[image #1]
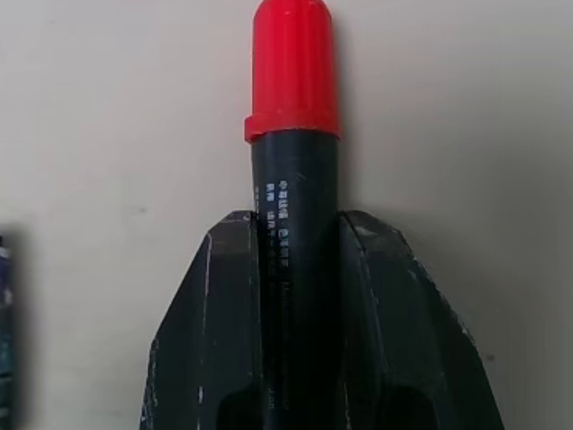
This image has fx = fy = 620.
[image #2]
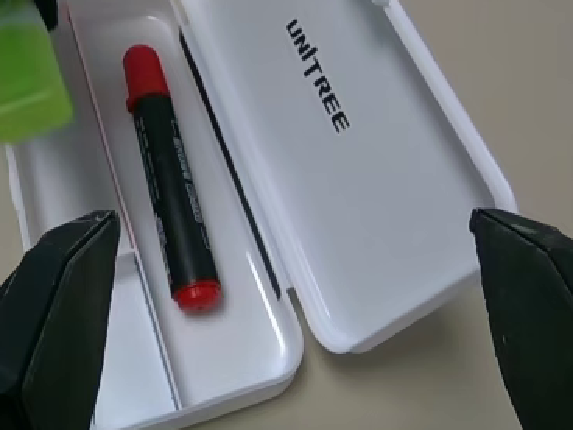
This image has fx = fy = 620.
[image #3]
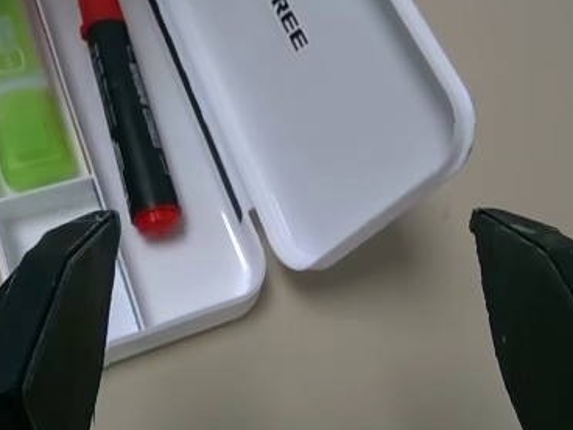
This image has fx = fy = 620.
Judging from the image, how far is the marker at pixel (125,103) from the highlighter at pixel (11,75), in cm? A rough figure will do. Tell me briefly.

The distance is about 5 cm.

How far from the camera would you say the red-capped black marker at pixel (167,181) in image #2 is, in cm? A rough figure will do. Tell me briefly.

23 cm or so.

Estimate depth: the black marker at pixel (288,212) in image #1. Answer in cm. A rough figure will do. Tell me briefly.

Somewhere near 11 cm.

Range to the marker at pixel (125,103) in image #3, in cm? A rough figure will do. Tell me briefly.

About 22 cm.

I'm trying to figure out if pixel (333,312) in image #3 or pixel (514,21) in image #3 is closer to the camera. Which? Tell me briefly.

The closer one is pixel (333,312) in image #3.

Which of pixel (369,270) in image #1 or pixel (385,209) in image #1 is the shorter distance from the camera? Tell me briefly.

Pixel (369,270) in image #1 is nearer.

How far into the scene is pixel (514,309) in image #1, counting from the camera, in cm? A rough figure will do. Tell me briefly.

Roughly 13 cm.

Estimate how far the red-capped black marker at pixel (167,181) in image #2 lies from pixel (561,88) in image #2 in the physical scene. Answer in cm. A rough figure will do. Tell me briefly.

Best guess: 20 cm.

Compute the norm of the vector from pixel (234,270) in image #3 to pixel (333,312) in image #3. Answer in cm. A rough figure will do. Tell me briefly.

The distance is about 4 cm.

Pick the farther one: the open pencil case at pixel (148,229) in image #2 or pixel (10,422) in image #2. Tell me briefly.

The open pencil case at pixel (148,229) in image #2.

